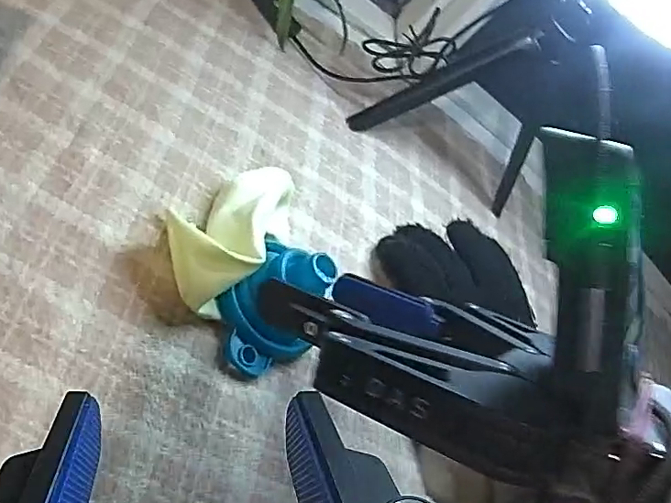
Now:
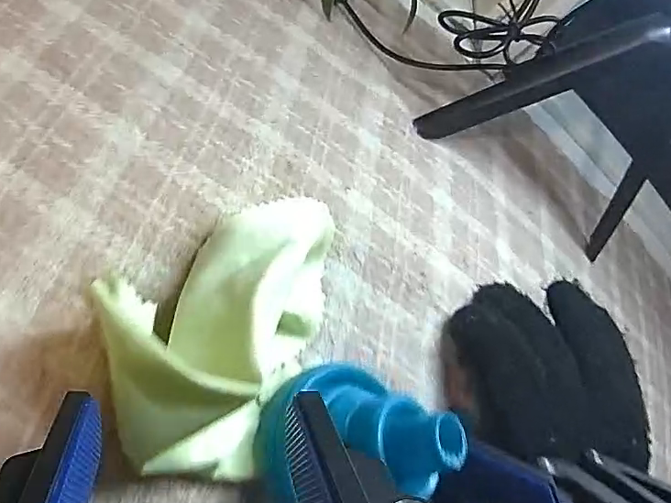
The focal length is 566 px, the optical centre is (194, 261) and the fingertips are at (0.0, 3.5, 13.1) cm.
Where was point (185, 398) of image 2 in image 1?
[223, 265]
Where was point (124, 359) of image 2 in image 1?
[186, 245]
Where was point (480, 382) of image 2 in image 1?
[398, 281]
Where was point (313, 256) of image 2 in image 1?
[282, 203]
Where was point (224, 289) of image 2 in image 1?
[234, 214]
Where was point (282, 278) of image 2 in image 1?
[264, 213]
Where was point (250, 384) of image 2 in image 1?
[257, 259]
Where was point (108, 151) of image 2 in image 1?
[155, 144]
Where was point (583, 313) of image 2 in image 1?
[474, 240]
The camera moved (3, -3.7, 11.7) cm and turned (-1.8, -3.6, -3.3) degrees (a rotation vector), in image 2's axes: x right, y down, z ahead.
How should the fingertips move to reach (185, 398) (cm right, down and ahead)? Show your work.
Match in image 1: (223, 265)
Lens distortion: small
Without the rotation = (223, 265) rotated by (1.8, 3.6, 3.3) degrees = (259, 250)
Parallax in y = 250 − 398 = -148 px
Pixels from centre = 250 − 261 = -11 px
Depth = (focal length × move down − pixels from centre × move ahead) ÷ parallax = (566 × (-3.7) − (-11) × 11.7) ÷ (-148) = (-2094.2 − (-128.7)) ÷ (-148) = -1965.5 ÷ (-148) = 13.3 cm
Right of the camera = (x − centre x) × depth ÷ focal length = (185 − 194) × 13.3 ÷ 566 = -0.2 cm
Down from the camera = (y − centre y) × depth ÷ focal length = (398 − 261) × 13.3 ÷ 566 = 3.2 cm
From the fingertips = (right, down, depth) − fingertips = (-0.2, 3.2, 13.3) − (0.0, 3.5, 13.1) = (-0.2, -0.3, 0.2) cm
Between the fingers? yes
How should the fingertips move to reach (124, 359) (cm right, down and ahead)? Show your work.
Match in image 1: (186, 245)
Lens distortion: small
Without the rotation = (186, 245) rotated by (1.8, 3.6, 3.3) degrees = (223, 228)
Parallax in y = 228 − 359 = -131 px
Pixels from centre = 228 − 261 = -33 px
Depth = (focal length × move down − pixels from centre × move ahead) ÷ parallax = (566 × (-3.7) − (-33) × 11.7) ÷ (-131) = (-2094.2 − (-386.1)) ÷ (-131) = -1708.1 ÷ (-131) = 13.0 cm
Right of the camera = (x − centre x) × depth ÷ focal length = (124 − 194) × 13.0 ÷ 566 = -1.6 cm
Down from the camera = (y − centre y) × depth ÷ focal length = (359 − 261) × 13.0 ÷ 566 = 2.3 cm
From the fingertips = (right, down, depth) − fingertips = (-1.6, 2.3, 13.0) − (0.0, 3.5, 13.1) = (-1.6, -1.2, -0.1) cm
Between the fingers? maybe
